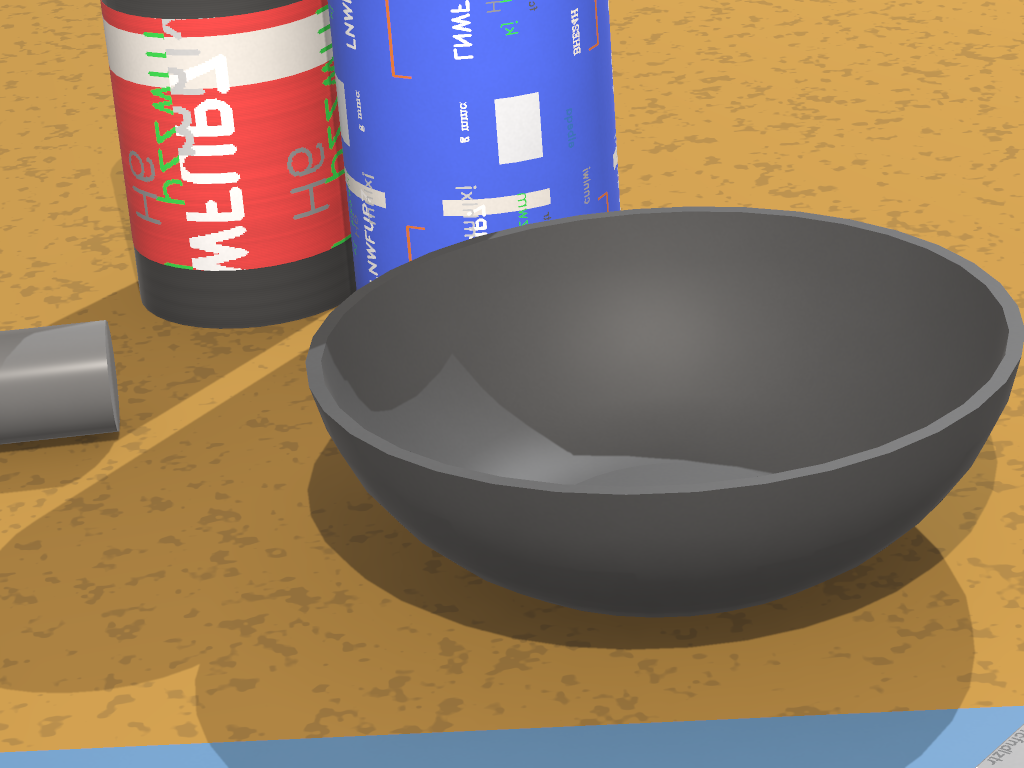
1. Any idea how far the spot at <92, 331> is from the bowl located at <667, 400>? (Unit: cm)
12.6 centimetres
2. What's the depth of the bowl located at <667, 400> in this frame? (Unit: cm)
58.5 centimetres
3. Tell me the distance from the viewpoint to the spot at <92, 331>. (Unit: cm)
60.2 centimetres
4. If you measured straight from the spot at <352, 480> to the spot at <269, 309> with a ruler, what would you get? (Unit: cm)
9.1 centimetres
